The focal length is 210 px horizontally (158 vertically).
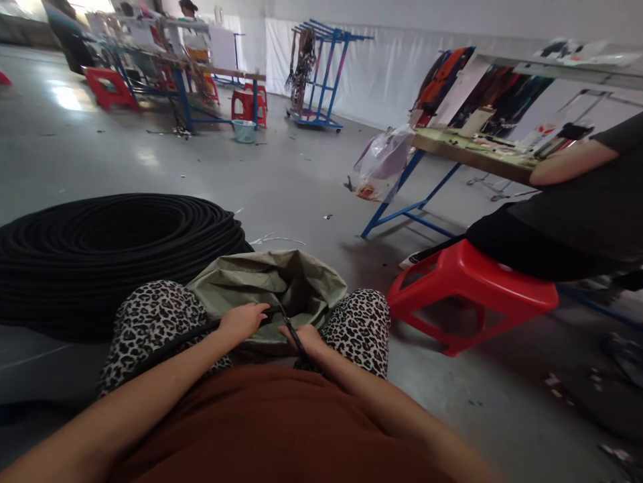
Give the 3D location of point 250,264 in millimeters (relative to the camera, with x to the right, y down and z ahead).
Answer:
(-275, 117, 811)

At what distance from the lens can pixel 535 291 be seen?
0.640 meters

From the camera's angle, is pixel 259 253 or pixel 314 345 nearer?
pixel 314 345

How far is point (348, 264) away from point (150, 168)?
1.704 m

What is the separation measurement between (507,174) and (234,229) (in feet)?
3.381

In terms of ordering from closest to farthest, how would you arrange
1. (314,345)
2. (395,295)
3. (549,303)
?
(314,345), (549,303), (395,295)

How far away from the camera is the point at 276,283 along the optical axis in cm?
80.7

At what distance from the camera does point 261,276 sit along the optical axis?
0.751 m

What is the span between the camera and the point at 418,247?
1.488 m

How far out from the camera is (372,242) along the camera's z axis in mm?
1426

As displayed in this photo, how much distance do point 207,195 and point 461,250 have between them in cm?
159.4

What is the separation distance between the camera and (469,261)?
0.705 metres

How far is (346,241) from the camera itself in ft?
4.490

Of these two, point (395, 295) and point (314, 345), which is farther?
point (395, 295)

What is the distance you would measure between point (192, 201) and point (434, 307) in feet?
4.538

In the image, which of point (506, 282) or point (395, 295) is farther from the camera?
point (395, 295)

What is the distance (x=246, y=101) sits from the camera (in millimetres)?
2572

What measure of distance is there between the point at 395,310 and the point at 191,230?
915 mm

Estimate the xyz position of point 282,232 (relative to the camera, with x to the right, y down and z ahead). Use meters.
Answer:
(-0.246, -0.073, 1.315)

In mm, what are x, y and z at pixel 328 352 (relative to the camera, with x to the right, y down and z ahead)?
(13, 265, 383)

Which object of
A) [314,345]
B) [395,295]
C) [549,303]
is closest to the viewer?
[314,345]

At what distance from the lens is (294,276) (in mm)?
872

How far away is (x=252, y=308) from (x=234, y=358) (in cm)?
41.2
